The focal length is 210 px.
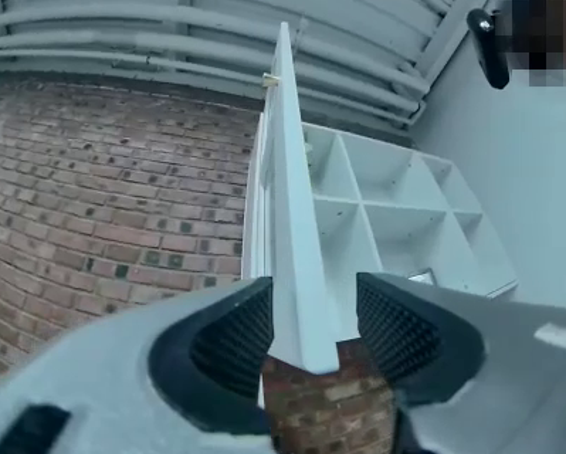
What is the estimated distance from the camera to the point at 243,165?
91.1 centimetres

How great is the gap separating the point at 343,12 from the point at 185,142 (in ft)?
4.37

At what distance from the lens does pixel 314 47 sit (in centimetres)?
87.0

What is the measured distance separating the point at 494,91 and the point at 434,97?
514 mm

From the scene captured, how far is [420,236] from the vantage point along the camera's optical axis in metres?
0.78

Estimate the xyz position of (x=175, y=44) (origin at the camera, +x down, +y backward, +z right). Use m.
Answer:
(-0.925, -0.827, -0.618)

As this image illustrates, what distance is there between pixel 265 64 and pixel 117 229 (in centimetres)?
105.6

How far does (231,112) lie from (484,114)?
1567 mm

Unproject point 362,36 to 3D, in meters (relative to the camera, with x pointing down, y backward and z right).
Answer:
(-1.335, -1.060, 0.547)

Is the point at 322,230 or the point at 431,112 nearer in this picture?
the point at 322,230

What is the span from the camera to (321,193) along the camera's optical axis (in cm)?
82.1

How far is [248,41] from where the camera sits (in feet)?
3.29

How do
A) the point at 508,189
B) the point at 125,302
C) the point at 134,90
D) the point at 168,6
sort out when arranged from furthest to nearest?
the point at 134,90, the point at 508,189, the point at 168,6, the point at 125,302

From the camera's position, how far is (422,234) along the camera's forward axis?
0.77 metres

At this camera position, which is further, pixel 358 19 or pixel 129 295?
pixel 358 19

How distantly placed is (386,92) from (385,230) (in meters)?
1.00

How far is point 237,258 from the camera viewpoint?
28.51 inches

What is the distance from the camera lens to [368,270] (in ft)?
1.71

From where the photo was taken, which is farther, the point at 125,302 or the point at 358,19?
the point at 358,19

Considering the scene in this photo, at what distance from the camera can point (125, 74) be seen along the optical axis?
38.66 inches

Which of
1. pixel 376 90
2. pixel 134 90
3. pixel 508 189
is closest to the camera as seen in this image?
pixel 508 189

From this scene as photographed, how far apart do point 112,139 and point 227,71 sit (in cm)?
70.8

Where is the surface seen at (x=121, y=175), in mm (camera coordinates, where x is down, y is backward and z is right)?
(-170, -734, -640)
